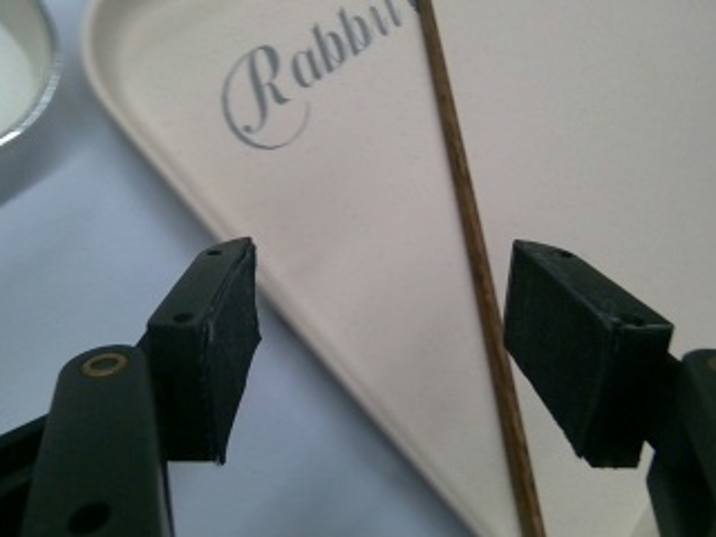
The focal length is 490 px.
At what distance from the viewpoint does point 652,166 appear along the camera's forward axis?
0.23 metres

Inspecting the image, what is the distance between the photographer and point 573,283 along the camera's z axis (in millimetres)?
85

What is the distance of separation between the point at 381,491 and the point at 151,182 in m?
0.12

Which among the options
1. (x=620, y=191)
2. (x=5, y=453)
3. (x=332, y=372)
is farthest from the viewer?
(x=620, y=191)

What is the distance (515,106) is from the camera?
0.660 ft

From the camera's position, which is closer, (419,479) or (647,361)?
(647,361)

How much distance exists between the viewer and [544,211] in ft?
0.65

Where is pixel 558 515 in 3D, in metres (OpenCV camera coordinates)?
(0.070, 0.087, 0.173)

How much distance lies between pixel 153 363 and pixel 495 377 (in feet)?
0.43

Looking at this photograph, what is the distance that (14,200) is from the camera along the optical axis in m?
0.13

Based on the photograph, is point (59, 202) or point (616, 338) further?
point (59, 202)

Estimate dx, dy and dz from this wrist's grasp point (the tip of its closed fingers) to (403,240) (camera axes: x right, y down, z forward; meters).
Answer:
(0.011, -0.012, 0.057)

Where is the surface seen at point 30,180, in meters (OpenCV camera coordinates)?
(-0.092, -0.025, 0.131)

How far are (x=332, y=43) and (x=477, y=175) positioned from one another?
0.07 metres

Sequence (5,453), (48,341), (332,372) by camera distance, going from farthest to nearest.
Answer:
(332,372)
(48,341)
(5,453)

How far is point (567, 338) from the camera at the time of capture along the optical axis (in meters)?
0.08

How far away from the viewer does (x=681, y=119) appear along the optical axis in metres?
0.24

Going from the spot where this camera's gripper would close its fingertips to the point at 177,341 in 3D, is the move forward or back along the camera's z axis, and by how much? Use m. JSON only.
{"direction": "back", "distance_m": 0.042}

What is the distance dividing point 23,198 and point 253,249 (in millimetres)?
77

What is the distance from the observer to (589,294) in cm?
8.1

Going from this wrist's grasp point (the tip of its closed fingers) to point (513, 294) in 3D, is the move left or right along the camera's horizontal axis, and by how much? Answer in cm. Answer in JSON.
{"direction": "right", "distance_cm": 2.8}

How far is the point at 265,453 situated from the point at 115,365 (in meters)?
0.09

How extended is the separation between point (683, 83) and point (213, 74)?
229 mm

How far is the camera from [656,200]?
0.736 ft

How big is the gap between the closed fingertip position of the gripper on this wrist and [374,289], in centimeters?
5.0

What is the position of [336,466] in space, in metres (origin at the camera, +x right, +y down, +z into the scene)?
(-0.007, 0.061, 0.149)

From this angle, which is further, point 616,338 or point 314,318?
point 314,318
